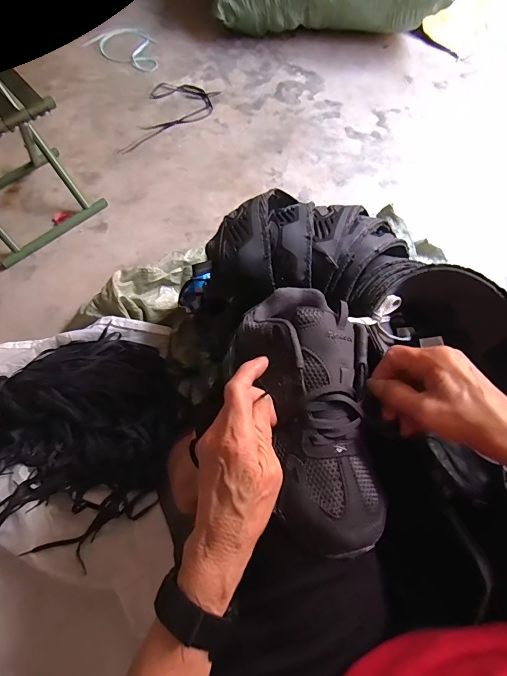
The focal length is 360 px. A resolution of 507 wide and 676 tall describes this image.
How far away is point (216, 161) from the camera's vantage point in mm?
1056

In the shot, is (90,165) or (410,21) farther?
(410,21)

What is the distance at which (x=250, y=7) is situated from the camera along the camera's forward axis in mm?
1157

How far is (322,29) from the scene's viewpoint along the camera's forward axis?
47.35 inches

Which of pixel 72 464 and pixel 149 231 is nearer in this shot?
pixel 72 464

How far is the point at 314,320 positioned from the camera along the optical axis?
0.314 m

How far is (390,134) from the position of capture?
1106 millimetres

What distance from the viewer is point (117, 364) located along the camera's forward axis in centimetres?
67.6

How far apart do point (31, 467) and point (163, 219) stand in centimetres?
67.6

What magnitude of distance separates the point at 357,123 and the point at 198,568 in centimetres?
126.6

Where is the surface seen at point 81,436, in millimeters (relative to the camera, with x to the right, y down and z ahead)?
(-313, 179, 654)

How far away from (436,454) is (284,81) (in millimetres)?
1287

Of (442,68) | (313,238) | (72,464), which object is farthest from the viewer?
(442,68)

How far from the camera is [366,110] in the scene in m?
1.146

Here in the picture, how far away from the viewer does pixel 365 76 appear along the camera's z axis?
4.019 feet

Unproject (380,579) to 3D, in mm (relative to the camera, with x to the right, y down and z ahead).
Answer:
(109, 208, 308)

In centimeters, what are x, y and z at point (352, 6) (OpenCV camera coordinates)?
(31.4, -105.1, 113.3)

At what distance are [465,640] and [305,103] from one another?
132.4 centimetres

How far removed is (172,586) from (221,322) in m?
0.374

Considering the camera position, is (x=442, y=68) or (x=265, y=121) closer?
(x=265, y=121)

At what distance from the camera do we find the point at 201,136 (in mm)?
1077

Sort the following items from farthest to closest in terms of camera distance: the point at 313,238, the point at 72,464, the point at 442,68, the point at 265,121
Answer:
the point at 442,68, the point at 265,121, the point at 72,464, the point at 313,238

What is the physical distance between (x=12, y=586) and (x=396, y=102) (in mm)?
1619
